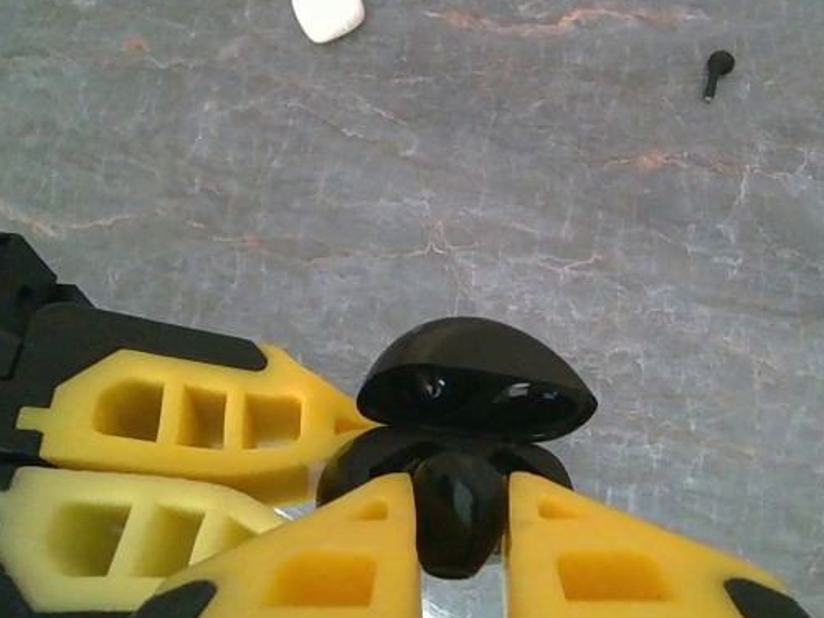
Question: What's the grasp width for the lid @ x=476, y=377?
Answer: roughly 2.2cm

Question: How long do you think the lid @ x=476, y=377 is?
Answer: Approximately 4.0cm.

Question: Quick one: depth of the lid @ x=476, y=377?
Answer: 11.5cm or so.

